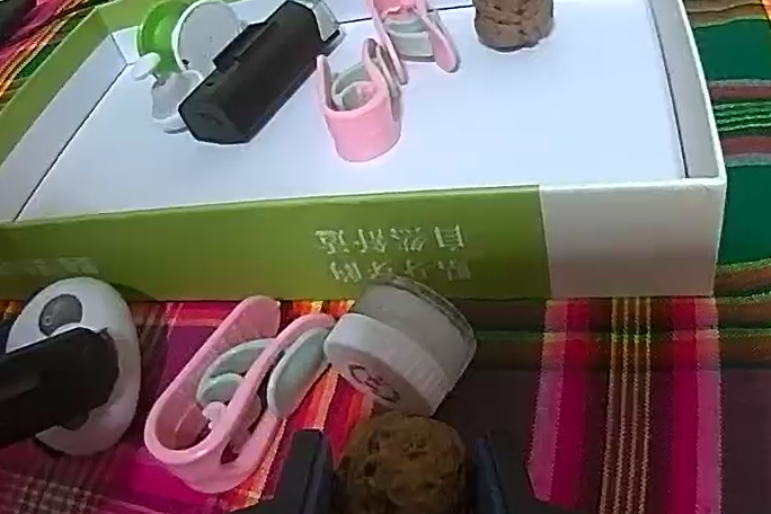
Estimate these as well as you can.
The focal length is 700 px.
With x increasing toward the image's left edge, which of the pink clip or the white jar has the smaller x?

the white jar

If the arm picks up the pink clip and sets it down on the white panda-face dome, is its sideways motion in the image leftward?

yes

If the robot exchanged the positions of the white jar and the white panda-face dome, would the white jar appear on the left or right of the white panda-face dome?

left

